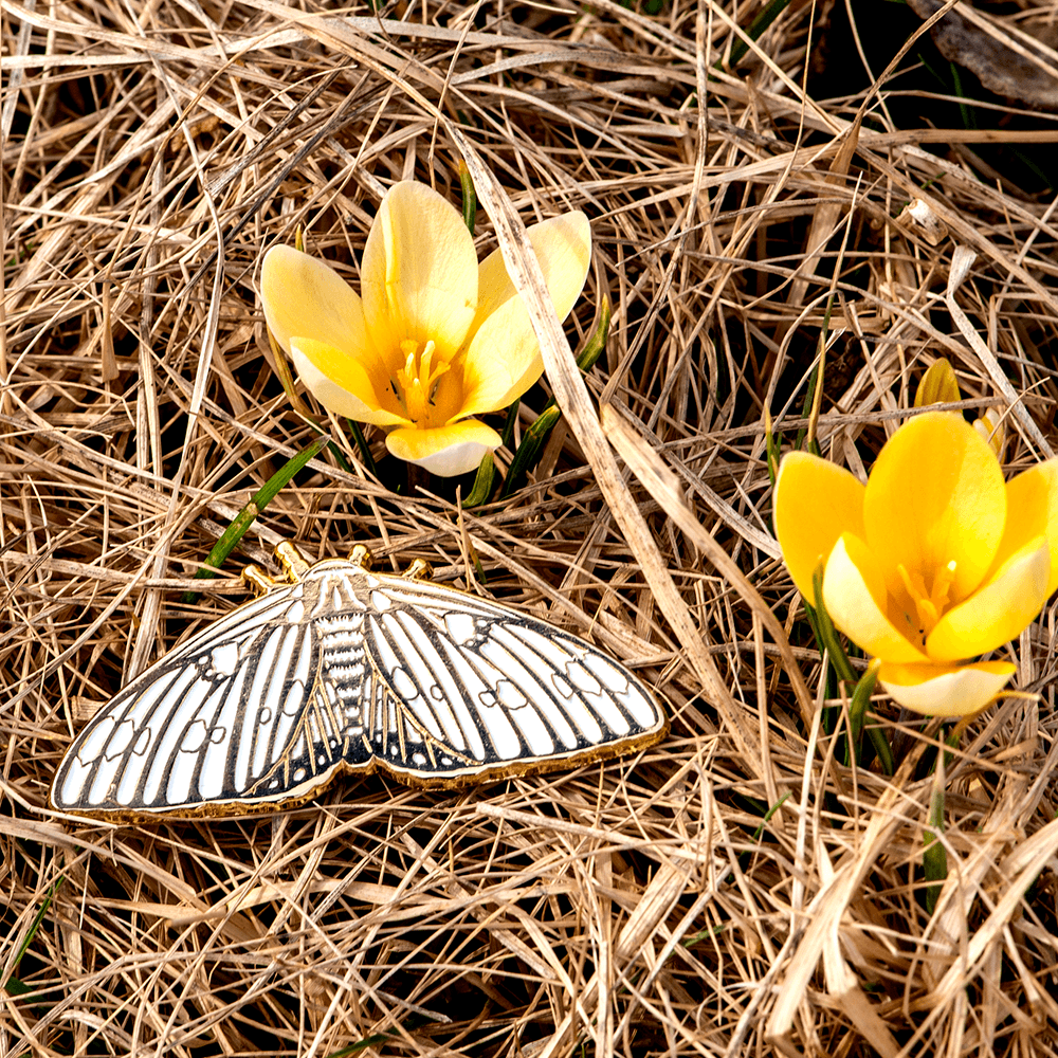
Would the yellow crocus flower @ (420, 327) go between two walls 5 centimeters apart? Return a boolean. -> true
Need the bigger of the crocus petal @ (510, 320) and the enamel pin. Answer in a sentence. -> The enamel pin comes out bigger.
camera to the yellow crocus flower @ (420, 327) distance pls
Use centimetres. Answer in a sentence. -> The depth is 17.5 centimeters.
